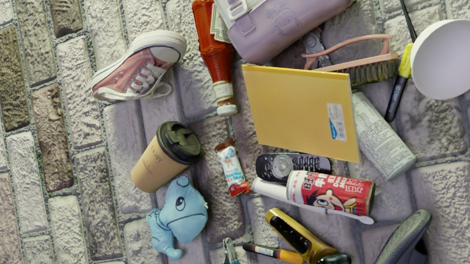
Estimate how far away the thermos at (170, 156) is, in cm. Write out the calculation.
Edges: (186, 126), (145, 192)
True span across the view ~ 14.1 cm
Span in the image = sqrt((186 - 145)**2 + (192 - 126)**2) = 78 px
Focal length ~ 570 px
Depth = focal length * true span / span in the image = 570 * 14.1 / 78 = 103.0 cm
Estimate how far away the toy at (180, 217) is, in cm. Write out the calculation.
Edges: (198, 190), (154, 248)
True span across the view ~ 13.4 cm
Span in the image = sqrt((198 - 154)**2 + (248 - 190)**2) = 73 px
Depth = focal length * true span / span in the image = 570 * 13.4 / 73 = 104.6 cm
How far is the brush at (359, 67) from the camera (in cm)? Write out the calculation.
Edges: (305, 69), (396, 53)
True span across the view ~ 14.0 cm
Span in the image = sqrt((396 - 305)**2 + (69 - 53)**2) = 92 px
Depth = focal length * true span / span in the image = 570 * 14.0 / 92 = 86.7 cm
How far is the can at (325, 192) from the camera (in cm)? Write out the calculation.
Edges: (286, 184), (372, 199)
True span across the view ~ 13.8 cm
Span in the image = sqrt((372 - 286)**2 + (199 - 184)**2) = 87 px
Depth = focal length * true span / span in the image = 570 * 13.8 / 87 = 90.4 cm
